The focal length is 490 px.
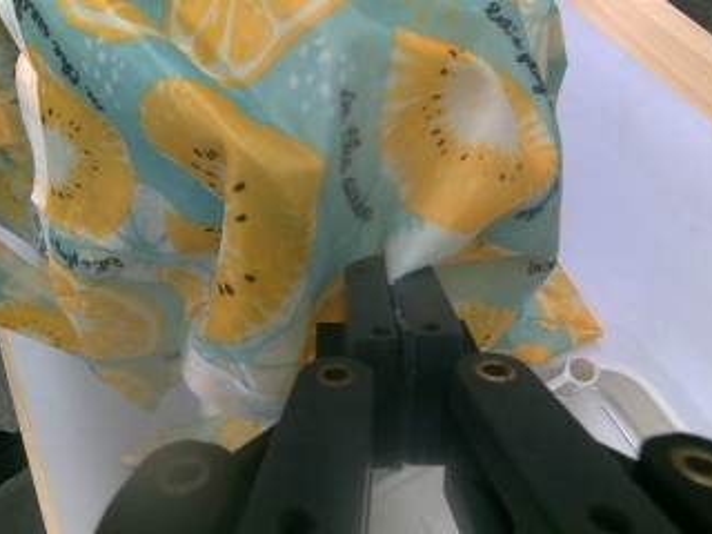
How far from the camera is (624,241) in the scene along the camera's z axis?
1.016 feet

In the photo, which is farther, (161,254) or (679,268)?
(679,268)

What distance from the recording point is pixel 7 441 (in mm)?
528

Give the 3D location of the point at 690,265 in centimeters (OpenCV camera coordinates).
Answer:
(20.4, -0.1, 29.9)

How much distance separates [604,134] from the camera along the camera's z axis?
0.338 meters

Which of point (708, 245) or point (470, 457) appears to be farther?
point (708, 245)

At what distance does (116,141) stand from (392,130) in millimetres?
53

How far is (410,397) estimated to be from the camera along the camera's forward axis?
82mm

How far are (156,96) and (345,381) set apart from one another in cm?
5.7

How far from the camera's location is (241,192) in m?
0.084

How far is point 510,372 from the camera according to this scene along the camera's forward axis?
0.071 m

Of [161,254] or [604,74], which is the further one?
[604,74]

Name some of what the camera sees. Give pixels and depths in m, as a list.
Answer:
- fabric (261, 167): 0.081 m

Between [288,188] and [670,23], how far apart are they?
0.424m

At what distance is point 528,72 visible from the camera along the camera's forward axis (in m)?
0.096

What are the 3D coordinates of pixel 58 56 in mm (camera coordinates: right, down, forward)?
(-53, -38, 84)

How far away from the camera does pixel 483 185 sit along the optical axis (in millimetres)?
95

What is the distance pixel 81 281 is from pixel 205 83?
7.3 cm
